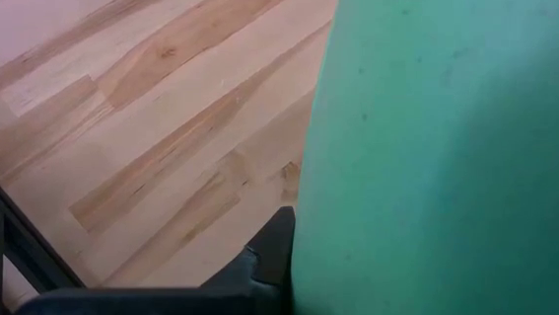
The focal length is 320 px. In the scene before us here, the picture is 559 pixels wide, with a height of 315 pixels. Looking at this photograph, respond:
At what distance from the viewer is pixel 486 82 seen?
0.047 meters

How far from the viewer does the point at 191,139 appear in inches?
11.78

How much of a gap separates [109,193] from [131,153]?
0.040 meters

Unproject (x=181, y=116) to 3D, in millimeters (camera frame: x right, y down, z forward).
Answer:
(-91, -39, 300)

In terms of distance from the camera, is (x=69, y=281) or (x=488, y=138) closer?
(x=488, y=138)

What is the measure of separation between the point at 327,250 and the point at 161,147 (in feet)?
0.855

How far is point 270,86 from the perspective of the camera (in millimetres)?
316

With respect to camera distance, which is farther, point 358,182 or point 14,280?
point 14,280

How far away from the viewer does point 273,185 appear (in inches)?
12.14

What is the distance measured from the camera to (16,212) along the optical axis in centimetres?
26.4

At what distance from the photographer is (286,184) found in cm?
31.1

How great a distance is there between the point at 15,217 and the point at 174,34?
20.7 centimetres

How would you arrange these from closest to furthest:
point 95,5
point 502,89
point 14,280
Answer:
point 502,89, point 14,280, point 95,5

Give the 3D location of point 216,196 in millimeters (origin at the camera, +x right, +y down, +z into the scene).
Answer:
(-59, 36, 299)

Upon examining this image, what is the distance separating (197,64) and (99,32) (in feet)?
0.301

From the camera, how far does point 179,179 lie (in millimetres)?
294

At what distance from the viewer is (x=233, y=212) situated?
11.80 inches

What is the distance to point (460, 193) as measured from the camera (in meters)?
0.048

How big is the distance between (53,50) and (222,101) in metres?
0.154

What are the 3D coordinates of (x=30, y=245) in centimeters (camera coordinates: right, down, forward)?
(-19.8, 7.0, 25.2)

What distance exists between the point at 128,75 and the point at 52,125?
78 mm

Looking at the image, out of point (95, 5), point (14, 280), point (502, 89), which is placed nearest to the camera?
point (502, 89)

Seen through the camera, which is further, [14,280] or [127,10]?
[127,10]
